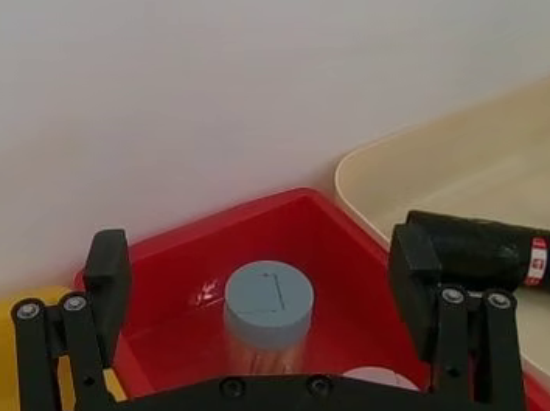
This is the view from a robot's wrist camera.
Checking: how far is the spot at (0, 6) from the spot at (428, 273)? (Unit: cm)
23.3 centimetres
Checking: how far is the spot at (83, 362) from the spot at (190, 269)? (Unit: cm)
28.4 centimetres
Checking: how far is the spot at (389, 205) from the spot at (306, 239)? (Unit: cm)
10.2 centimetres
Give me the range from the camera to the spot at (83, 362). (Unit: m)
0.138 metres
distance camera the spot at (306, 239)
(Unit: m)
0.463 metres
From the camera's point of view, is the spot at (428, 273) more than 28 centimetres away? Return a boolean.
false
